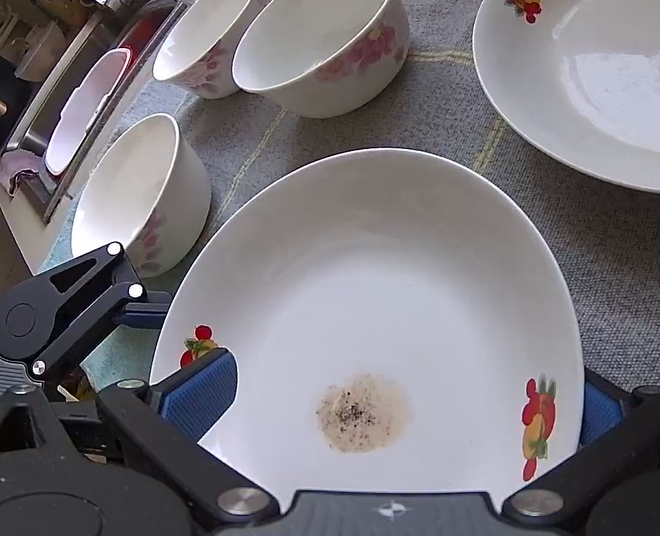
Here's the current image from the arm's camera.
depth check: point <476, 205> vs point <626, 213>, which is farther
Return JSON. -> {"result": "point <626, 213>"}
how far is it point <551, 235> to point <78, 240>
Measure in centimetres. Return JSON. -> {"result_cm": 28.7}
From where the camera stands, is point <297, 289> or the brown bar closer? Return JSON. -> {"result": null}
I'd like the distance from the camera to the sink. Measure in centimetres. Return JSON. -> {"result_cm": 69.6}
